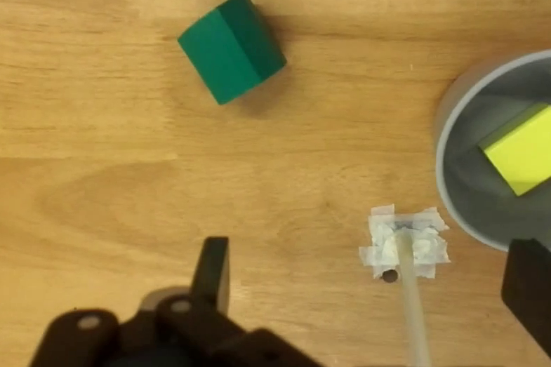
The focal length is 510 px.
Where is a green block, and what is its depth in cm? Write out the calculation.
Pixel: (233, 49)
Edge pixels: (209, 12), (257, 85)
Apparent size = √((257 - 209)² + (85 - 12)²) = 87 px
Real size ≈ 3.8 cm
Distance from the camera = focal length × real size / apparent size = 510 × 3.8 / 87 = 22.3 cm
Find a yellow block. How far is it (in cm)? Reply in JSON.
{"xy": [534, 151], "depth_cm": 22.2}
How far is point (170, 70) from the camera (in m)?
0.276
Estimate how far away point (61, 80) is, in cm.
28.8
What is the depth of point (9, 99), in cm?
29.7
